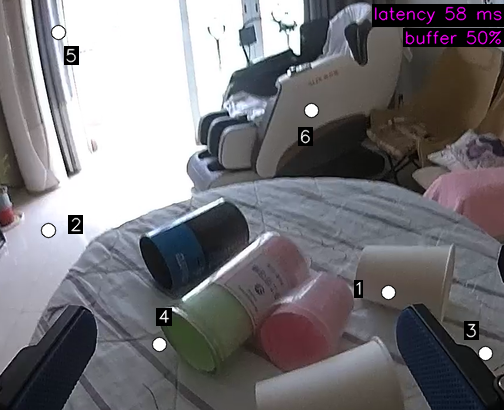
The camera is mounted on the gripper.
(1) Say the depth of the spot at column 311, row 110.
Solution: Depth: 179.2 cm.
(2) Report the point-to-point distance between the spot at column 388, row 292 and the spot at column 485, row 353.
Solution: Somewhere around 11.2 cm.
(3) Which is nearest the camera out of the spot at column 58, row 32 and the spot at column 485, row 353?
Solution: It looks like the spot at column 485, row 353 is nearer.
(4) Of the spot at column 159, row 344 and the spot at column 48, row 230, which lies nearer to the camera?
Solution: The spot at column 159, row 344 is nearer.
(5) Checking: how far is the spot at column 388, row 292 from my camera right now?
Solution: It's roughly 30.6 cm from the lens.
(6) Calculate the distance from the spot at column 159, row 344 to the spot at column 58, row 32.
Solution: They're about 278.2 cm apart.
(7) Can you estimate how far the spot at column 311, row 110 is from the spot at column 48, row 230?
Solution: Looks like 164.7 cm.
